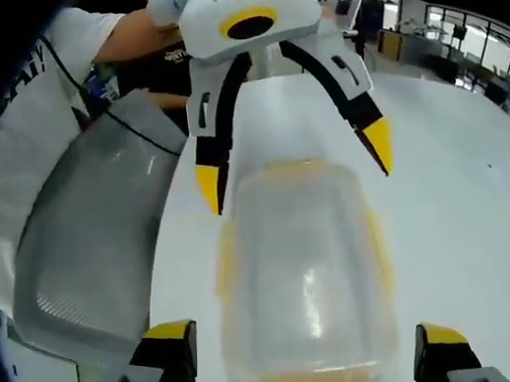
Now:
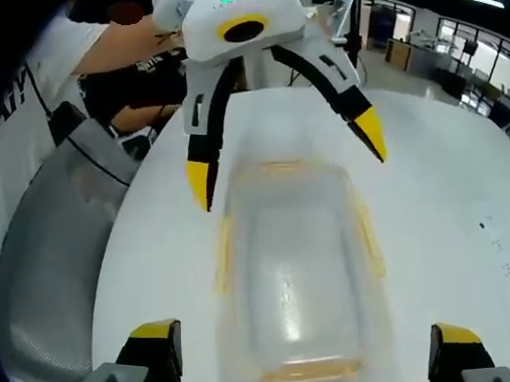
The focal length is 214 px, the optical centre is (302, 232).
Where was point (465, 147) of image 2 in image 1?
[466, 115]
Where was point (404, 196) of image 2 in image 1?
[429, 143]
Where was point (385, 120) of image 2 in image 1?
[400, 95]
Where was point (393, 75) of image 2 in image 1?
[390, 64]
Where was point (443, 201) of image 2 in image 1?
[457, 148]
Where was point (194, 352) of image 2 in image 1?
[295, 259]
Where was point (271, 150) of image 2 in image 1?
[319, 114]
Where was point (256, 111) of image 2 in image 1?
[292, 89]
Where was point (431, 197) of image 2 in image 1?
[448, 145]
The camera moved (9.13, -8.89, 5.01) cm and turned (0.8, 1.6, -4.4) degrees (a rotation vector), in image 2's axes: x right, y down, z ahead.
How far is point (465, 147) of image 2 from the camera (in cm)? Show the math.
In image 1: (466, 115)
Lens distortion: too large to triangulate
Estimated depth ~ 37.6 cm
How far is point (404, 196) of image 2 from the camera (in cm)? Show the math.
In image 1: (429, 143)
Lens distortion: too large to triangulate
Estimated depth ~ 27.4 cm
